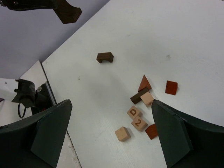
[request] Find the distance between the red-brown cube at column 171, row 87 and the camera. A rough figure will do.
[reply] 392 mm
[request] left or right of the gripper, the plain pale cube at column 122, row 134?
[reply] right
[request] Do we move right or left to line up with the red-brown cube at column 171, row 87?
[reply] right
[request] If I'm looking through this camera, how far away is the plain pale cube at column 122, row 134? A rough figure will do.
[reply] 383 mm
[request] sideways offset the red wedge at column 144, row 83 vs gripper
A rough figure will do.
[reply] 100 mm to the right
